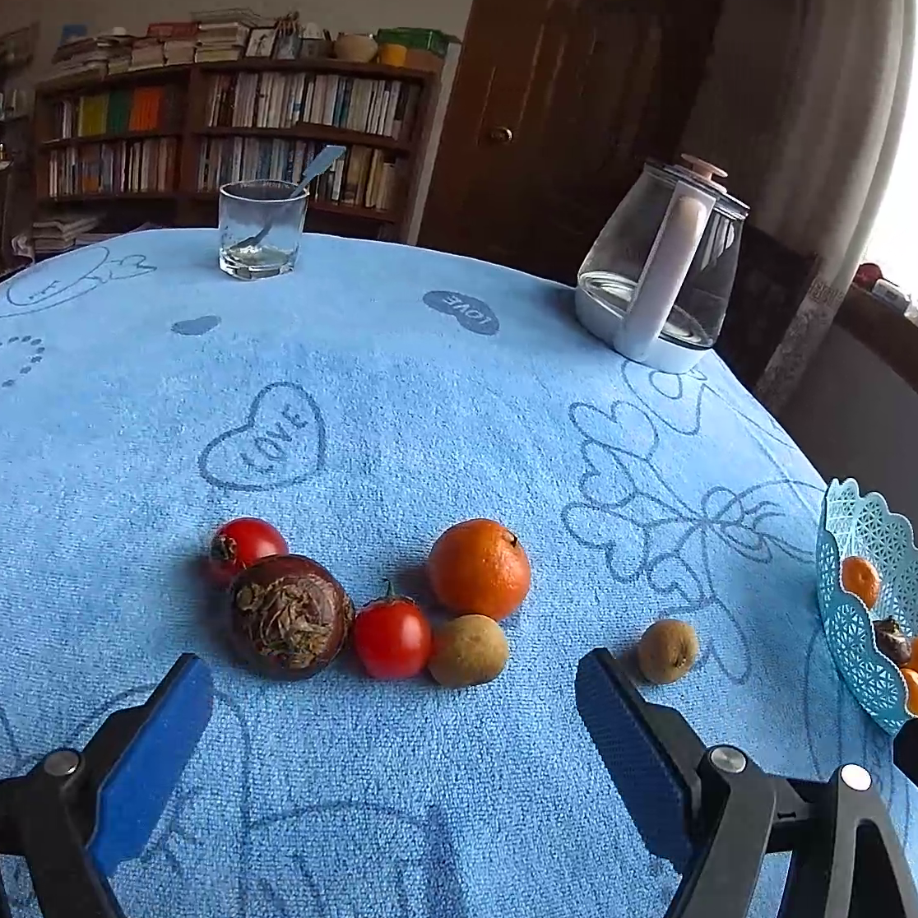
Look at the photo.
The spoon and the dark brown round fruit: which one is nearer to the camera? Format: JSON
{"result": "dark brown round fruit"}
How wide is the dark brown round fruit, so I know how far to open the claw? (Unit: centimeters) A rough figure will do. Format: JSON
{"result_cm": 4}
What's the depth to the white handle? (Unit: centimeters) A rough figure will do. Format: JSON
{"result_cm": 31}
